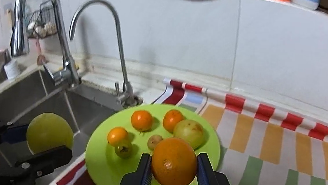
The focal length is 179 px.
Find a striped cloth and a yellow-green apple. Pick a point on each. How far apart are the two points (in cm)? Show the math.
Striped cloth: at (302, 171), depth ~ 23.8 cm
Yellow-green apple: at (190, 133), depth ~ 26.5 cm
Offset in the image plane ~ 21.1 cm
Depth offset = 26.5 - 23.8 = 2.7 cm
Straight-line distance = sqrt(offset in the image plane**2 + depth offset**2) = sqrt(21.1**2 + 2.7**2) = 21.3 cm
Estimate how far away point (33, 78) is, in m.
0.66
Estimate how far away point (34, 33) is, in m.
0.51
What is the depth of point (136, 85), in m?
0.49
